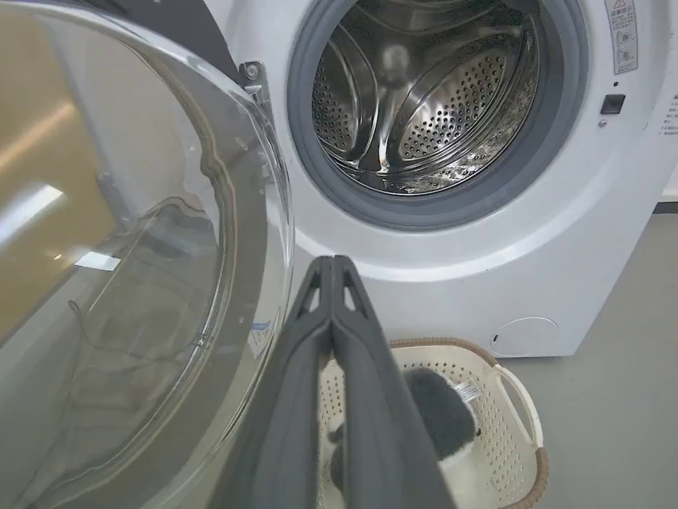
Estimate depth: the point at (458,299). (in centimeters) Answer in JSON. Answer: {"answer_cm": 54.7}
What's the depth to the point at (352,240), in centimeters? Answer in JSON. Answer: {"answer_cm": 50.2}
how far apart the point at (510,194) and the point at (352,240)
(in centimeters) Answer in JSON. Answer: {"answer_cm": 22.1}
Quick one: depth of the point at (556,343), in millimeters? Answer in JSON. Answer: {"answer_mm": 608}
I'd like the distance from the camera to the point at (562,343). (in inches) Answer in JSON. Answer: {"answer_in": 23.9}
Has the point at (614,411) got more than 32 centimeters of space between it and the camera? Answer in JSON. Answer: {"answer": true}
